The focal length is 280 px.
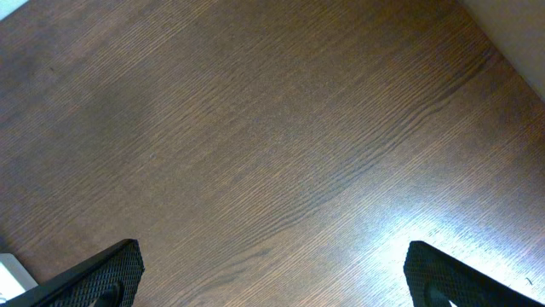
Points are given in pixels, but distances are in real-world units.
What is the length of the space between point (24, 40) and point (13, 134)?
0.378 ft

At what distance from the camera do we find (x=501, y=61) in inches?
13.26

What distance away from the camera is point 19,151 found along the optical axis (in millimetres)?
325

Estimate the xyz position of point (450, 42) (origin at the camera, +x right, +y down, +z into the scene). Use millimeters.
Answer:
(222, -136, 338)

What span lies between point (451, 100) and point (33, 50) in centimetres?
51.3

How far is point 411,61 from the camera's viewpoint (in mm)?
336

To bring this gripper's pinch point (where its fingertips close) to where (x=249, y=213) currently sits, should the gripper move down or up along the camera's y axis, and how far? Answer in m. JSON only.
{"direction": "down", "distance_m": 0.036}

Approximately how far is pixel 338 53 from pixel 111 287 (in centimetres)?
32.9

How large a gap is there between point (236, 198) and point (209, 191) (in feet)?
0.10

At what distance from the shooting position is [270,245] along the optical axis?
0.32 meters

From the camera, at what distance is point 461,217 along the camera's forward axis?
1.063 feet

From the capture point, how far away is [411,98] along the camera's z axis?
13.10 inches

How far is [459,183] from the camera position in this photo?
327 millimetres

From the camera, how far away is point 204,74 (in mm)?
333

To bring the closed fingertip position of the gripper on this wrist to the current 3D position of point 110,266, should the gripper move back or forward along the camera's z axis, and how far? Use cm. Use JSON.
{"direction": "back", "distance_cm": 1.7}

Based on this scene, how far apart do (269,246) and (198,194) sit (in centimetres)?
10.3

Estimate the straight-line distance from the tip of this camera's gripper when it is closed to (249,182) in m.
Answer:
0.23

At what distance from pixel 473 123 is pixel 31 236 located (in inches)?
21.30

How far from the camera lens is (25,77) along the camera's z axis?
331 mm

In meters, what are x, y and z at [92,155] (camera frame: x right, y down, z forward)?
(-0.211, 0.004, 0.325)

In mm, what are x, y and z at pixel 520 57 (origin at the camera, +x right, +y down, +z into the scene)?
(293, -111, 321)

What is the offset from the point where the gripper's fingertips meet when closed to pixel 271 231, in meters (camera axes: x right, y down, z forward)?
(0.002, 0.057, 0.227)
